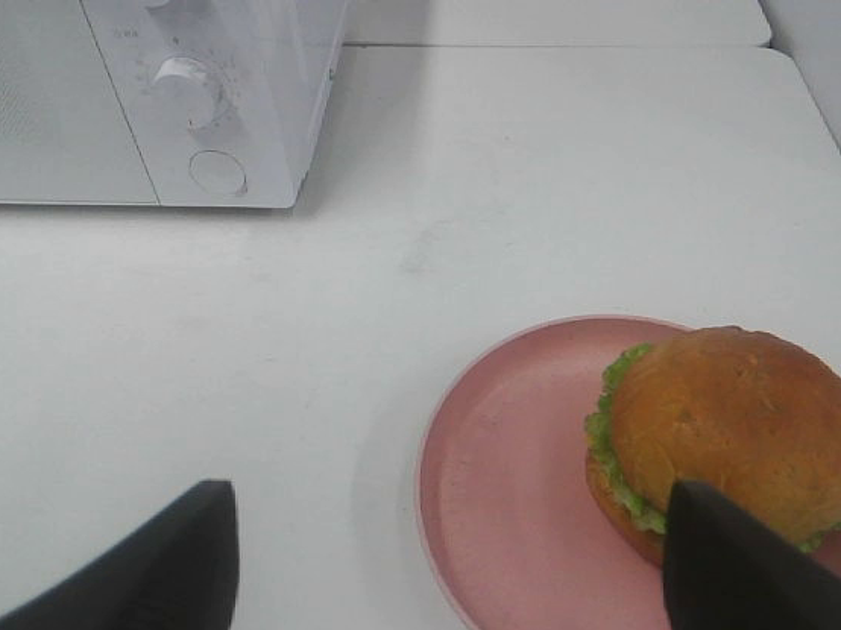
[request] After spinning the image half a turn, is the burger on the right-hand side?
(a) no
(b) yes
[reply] (a) no
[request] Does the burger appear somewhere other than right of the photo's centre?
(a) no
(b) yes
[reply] (a) no
